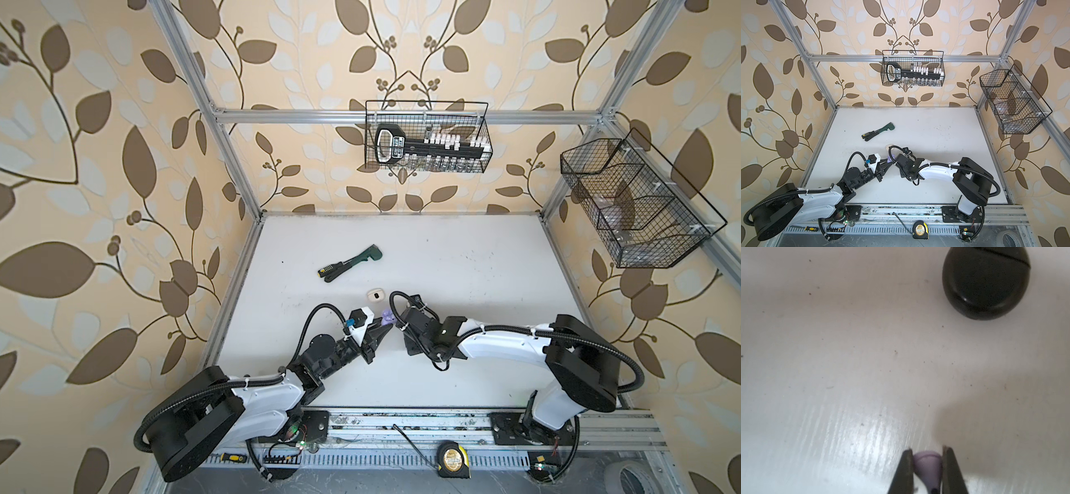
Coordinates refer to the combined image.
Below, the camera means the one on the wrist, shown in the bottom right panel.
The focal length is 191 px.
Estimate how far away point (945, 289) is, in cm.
11.1
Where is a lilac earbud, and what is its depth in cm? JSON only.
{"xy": [927, 466], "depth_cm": 9.5}
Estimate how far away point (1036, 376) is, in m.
0.118
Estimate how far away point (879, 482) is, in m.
0.121
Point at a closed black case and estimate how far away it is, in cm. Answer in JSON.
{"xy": [985, 272], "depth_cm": 10.5}
